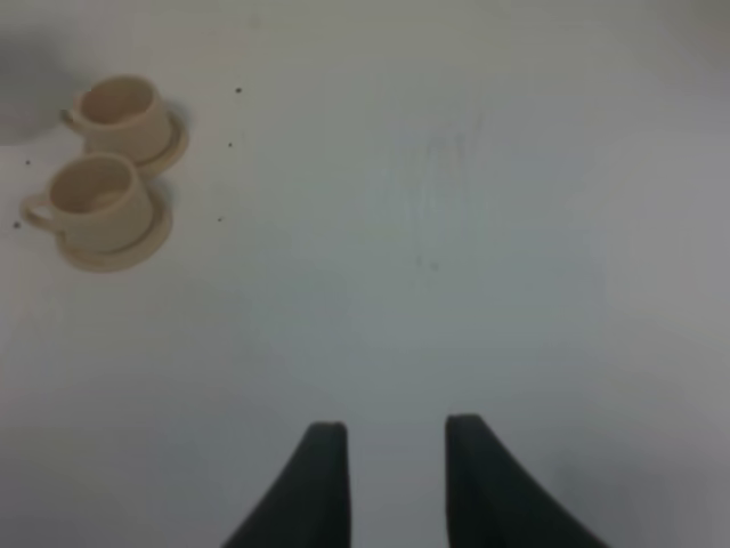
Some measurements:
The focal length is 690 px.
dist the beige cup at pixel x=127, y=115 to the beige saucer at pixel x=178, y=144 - 3.8 cm
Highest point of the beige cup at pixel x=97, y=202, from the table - 4.4 cm
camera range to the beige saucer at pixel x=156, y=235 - 44.8 cm
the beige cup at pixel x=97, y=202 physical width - 6.0 cm
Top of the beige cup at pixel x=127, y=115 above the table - 4.4 cm
